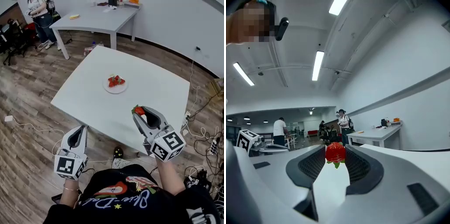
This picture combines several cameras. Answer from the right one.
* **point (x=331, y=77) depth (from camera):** 298.5 cm
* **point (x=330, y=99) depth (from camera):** 373.5 cm
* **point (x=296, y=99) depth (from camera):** 295.9 cm
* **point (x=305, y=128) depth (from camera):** 541.8 cm
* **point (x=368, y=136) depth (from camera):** 107.7 cm
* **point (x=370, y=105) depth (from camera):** 209.4 cm
